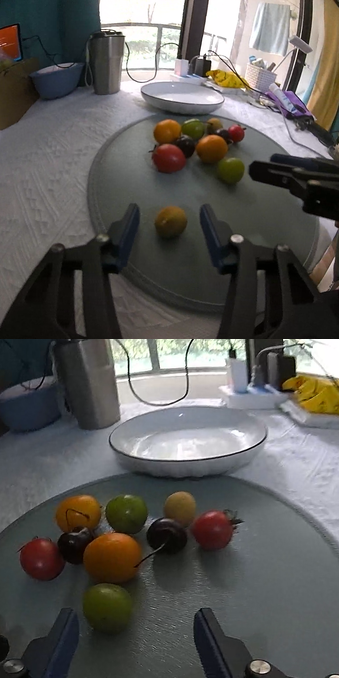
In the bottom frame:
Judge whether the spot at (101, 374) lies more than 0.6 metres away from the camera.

No.

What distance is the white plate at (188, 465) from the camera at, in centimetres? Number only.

23.4

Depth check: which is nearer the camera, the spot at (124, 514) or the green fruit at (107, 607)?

green fruit at (107, 607)

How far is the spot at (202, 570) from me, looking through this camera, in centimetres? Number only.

18.0

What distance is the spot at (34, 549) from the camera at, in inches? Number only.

6.7

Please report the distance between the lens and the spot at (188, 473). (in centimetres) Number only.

24.5

